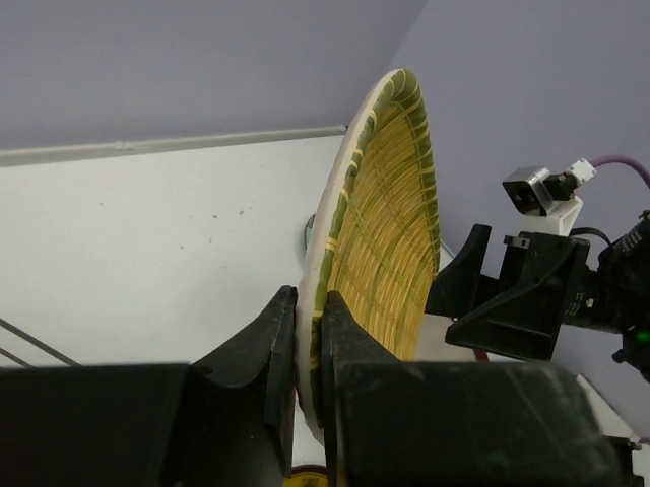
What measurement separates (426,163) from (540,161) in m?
0.585

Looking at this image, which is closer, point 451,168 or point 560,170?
point 560,170

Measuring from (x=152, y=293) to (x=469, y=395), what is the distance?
0.521 m

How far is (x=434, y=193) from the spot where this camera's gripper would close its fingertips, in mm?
132

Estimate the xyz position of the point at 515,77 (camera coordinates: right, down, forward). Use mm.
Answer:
(332, -305, 698)

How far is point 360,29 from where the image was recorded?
0.755 m

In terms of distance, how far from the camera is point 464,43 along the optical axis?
0.745 m

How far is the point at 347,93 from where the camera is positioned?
0.895m

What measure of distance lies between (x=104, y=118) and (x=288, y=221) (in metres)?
0.323

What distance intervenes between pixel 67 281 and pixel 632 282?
0.576 metres

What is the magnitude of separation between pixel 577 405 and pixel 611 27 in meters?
0.772

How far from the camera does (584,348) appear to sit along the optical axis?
727 millimetres

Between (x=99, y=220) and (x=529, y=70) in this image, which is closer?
(x=99, y=220)

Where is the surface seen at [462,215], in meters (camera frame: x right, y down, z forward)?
(0.282, -0.071, 0.832)

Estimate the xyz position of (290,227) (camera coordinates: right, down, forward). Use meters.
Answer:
(-0.063, -0.037, 0.681)

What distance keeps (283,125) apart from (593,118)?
0.569m

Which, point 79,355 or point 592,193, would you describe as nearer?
point 79,355

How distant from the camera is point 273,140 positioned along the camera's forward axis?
83.6cm

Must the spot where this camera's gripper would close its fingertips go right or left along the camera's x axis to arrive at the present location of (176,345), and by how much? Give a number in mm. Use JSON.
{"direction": "left", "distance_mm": 174}

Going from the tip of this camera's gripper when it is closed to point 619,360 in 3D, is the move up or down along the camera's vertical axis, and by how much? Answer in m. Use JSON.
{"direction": "down", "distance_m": 0.086}

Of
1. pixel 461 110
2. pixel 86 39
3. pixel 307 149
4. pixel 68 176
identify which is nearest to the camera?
pixel 86 39

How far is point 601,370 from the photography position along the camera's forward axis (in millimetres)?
718

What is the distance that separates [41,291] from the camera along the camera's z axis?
43.9cm

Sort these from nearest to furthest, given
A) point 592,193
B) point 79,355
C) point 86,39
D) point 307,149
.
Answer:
point 79,355 < point 86,39 < point 592,193 < point 307,149

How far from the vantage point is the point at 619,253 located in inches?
13.11

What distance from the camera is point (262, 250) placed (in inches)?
24.45

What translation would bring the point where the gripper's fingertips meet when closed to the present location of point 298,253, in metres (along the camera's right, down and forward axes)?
(-0.043, -0.010, 0.500)
